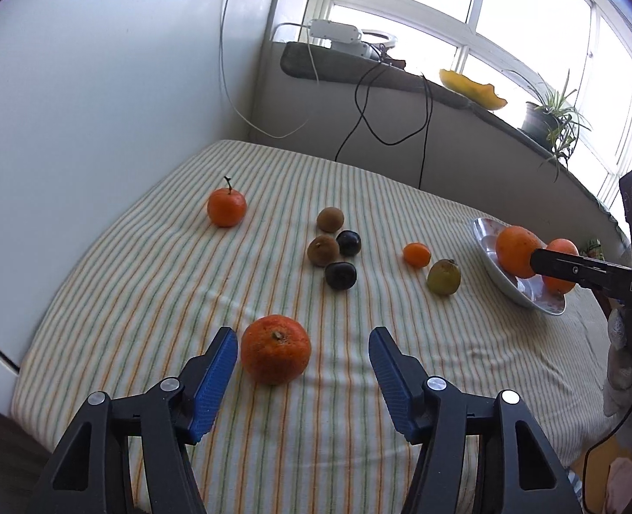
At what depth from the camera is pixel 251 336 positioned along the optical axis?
0.129 m

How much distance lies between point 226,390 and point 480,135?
67.4cm

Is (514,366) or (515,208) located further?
(515,208)

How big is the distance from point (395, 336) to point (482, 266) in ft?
0.622

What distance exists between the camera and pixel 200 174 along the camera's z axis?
0.293 meters

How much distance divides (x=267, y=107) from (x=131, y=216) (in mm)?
424

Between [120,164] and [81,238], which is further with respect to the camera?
[120,164]

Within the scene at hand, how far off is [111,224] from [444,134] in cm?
63.0

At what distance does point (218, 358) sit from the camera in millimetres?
88

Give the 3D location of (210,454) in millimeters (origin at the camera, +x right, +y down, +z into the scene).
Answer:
(-52, 100, 100)

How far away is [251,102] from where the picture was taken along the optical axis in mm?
498

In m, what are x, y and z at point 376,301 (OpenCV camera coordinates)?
(0.047, 0.035, 0.205)

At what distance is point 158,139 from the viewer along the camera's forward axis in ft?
0.789

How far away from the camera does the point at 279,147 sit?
56.8 centimetres

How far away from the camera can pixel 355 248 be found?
9.44 inches

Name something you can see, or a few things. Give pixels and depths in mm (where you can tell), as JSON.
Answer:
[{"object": "rough-skinned mandarin", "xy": [275, 355], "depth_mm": 124}, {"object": "potted plant", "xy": [552, 117]}, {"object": "yellow dish", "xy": [474, 89], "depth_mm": 439}, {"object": "stemmed mandarin", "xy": [226, 207], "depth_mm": 222}]

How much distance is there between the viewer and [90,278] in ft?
0.499

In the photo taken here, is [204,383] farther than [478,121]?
No
